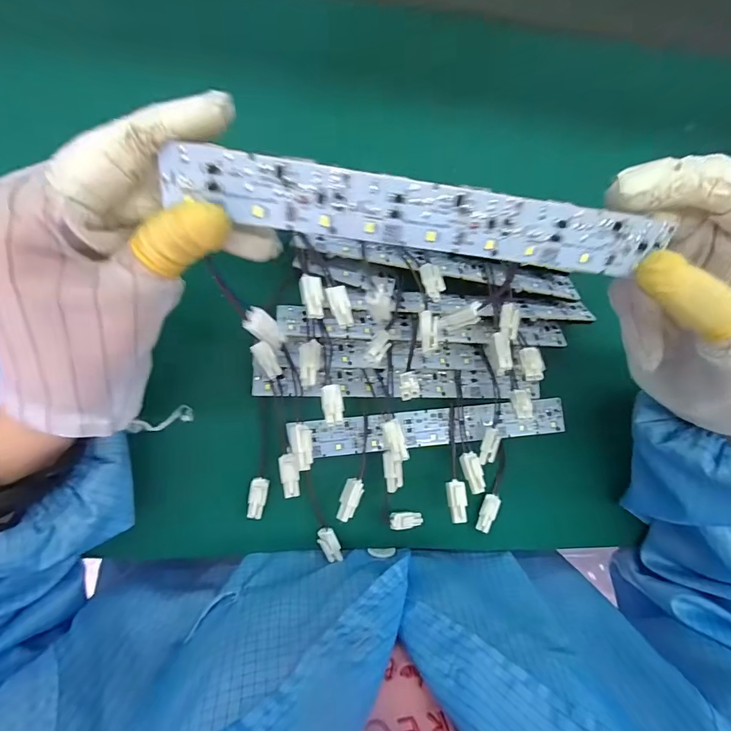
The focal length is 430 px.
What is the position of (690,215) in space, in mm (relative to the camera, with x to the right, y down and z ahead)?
(137, -64, 183)

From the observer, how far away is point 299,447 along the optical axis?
24.9cm

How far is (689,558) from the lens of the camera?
12.02 inches

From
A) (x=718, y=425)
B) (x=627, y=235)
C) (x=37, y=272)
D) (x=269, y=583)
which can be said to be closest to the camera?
(x=37, y=272)

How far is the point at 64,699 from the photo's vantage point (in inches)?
8.00

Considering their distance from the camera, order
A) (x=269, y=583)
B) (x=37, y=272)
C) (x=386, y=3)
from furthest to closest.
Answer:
(x=386, y=3)
(x=269, y=583)
(x=37, y=272)

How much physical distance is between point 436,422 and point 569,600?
0.546ft

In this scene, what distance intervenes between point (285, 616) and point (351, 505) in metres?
0.07

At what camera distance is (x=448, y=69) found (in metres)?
0.34

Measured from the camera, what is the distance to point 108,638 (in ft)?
0.79

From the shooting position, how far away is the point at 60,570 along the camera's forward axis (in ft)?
0.86

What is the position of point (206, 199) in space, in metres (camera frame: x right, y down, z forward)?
(-0.055, -0.058, 0.150)

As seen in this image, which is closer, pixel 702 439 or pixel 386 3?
pixel 702 439

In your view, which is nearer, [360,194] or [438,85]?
[360,194]

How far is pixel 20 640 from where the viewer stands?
240 millimetres

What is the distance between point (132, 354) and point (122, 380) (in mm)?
14

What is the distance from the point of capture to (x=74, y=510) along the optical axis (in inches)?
8.39

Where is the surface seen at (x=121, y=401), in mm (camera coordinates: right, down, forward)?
(-101, 15, 180)

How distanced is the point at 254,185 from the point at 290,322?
0.12 meters

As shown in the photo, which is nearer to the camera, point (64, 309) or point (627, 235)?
point (64, 309)

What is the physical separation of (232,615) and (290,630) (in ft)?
0.12

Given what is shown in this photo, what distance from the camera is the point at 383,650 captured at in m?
0.20

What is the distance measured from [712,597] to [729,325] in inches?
9.11
